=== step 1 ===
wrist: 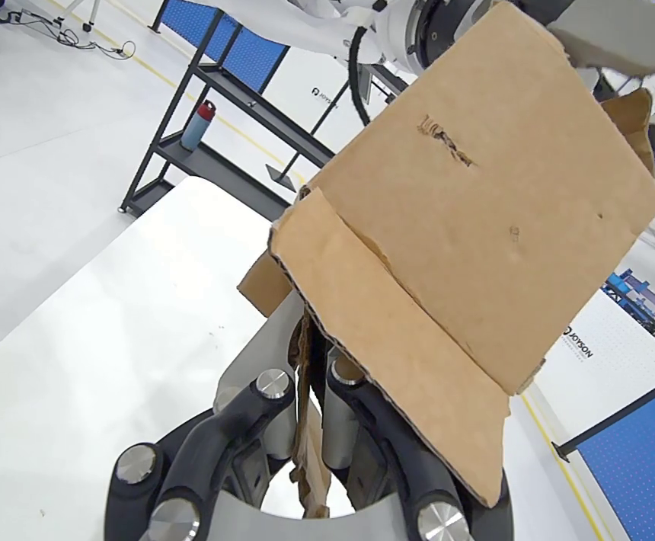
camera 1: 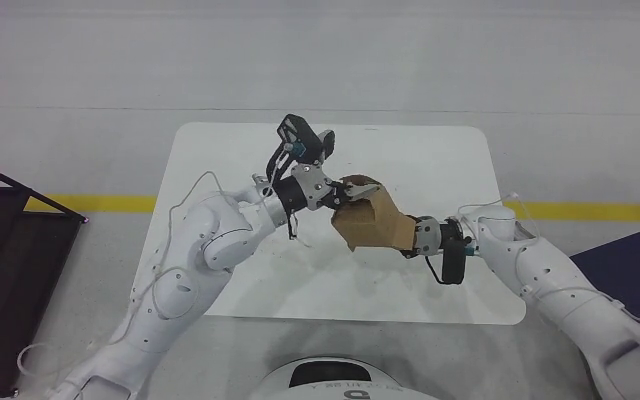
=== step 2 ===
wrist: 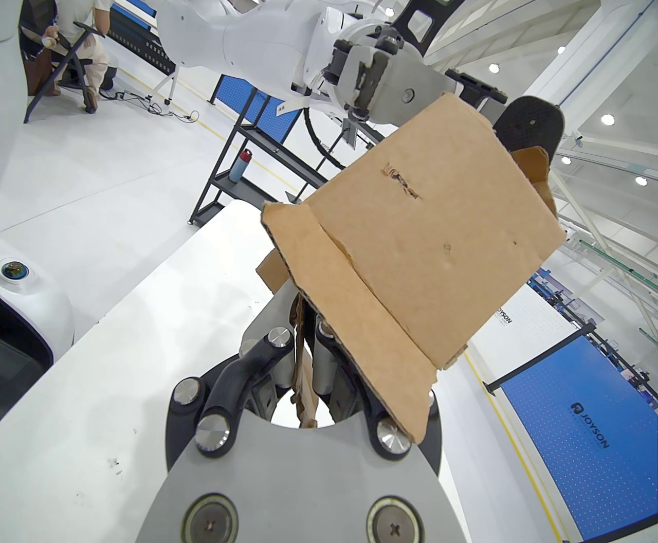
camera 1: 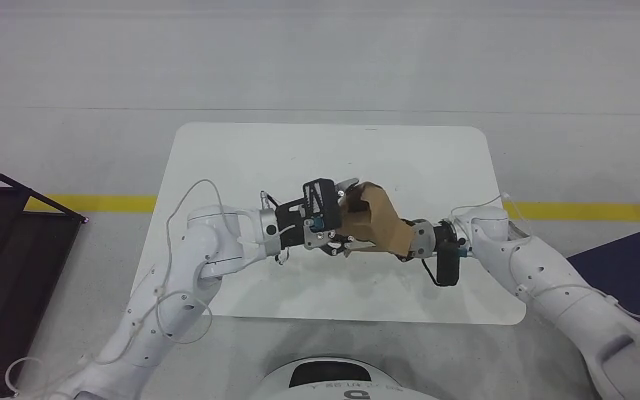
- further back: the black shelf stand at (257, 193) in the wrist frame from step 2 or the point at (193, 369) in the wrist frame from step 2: The black shelf stand at (257, 193) in the wrist frame from step 2.
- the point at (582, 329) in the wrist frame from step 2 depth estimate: 83.8 in.
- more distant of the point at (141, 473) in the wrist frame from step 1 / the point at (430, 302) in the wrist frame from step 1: The point at (430, 302) in the wrist frame from step 1.
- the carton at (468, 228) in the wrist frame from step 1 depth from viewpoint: 4.1 in.
